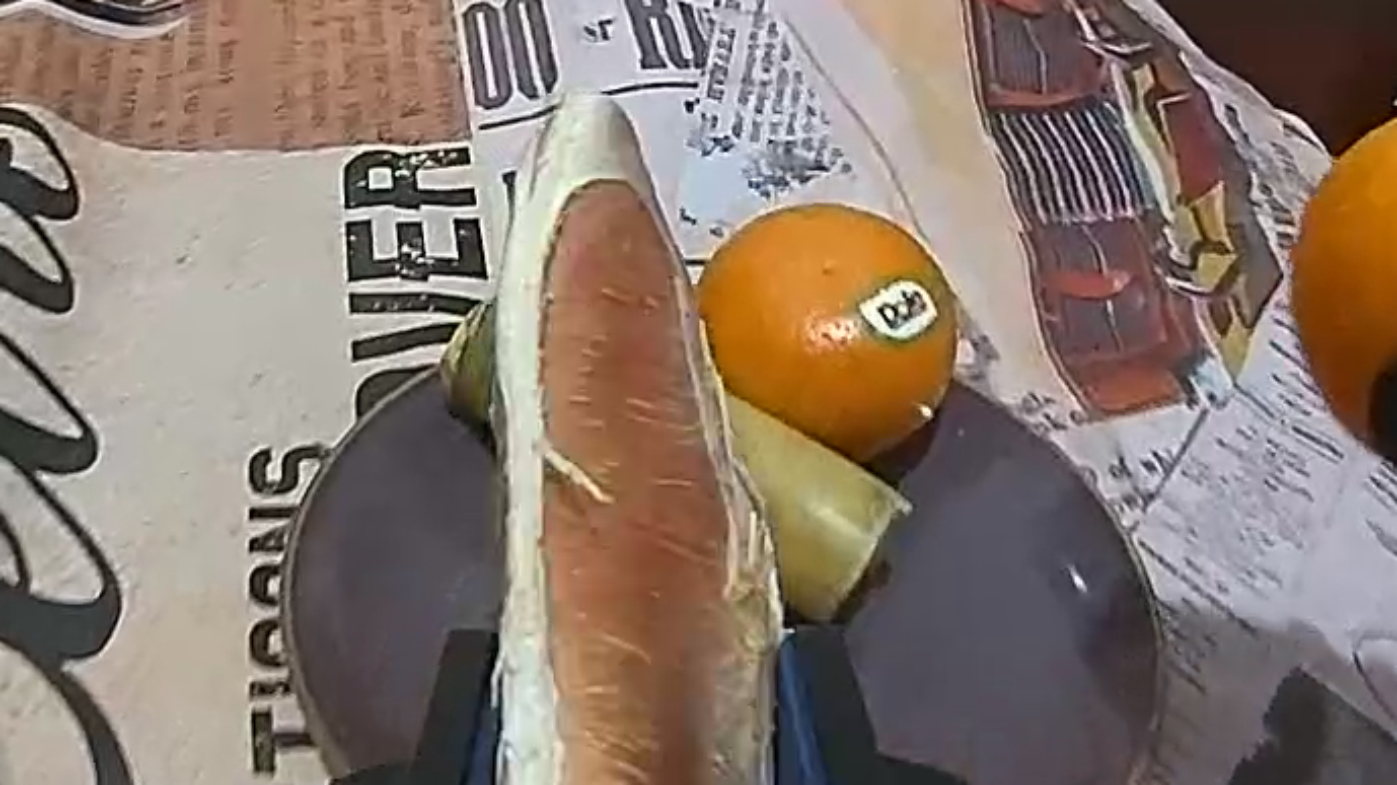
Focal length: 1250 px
(1) how wide the small orange at (826, 311) is (cm)? Round it.
Solution: 6
(2) What's the distance to the small orange at (826, 311) from the camera position (cm)? Round it.
Solution: 28
(3) How far into the scene is the dark purple plate at (1006, 621), counting from the camera (cm)? Round it.
Solution: 28
(4) Give the 3D distance separating the small orange at (826, 311) and the dark purple plate at (1006, 621). Use cm. Round it.
Solution: 8
